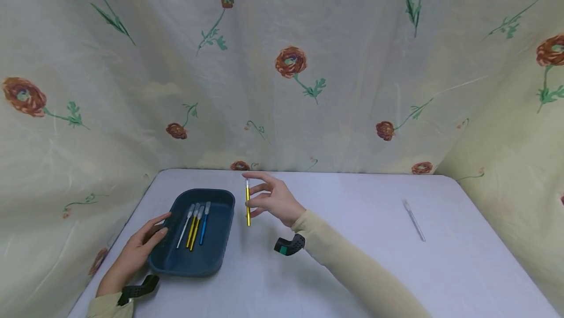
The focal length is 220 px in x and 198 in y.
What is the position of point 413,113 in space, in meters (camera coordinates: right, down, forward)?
(0.350, -0.125, 0.569)

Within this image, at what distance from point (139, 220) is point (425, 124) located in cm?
83.1

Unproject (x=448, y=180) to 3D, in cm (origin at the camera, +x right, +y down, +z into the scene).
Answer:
(57.0, 8.3, 73.9)

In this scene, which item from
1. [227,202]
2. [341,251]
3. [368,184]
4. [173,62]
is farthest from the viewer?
[368,184]

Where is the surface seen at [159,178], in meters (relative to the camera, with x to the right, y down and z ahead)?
(-0.385, 0.076, 0.753)

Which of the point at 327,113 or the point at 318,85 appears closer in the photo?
the point at 318,85

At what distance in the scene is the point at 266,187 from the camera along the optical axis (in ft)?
1.716

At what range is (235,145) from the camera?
0.711m

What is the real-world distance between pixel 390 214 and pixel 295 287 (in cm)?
34.4

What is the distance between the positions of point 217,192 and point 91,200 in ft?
0.923

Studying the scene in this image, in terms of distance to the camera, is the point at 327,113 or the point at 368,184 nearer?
the point at 327,113

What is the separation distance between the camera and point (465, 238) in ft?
1.895

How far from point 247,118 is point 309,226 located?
0.372 metres

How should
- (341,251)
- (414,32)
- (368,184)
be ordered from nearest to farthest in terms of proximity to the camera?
1. (341,251)
2. (414,32)
3. (368,184)

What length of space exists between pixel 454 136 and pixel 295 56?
51.9 centimetres

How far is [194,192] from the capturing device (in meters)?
0.644

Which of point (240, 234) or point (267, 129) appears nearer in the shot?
point (240, 234)

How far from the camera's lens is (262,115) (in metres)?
0.614

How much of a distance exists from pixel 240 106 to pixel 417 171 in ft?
2.042

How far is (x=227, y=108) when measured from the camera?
597 mm

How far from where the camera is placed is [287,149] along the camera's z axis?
0.711 meters

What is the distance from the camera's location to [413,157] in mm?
701

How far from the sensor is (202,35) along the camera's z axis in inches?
17.90
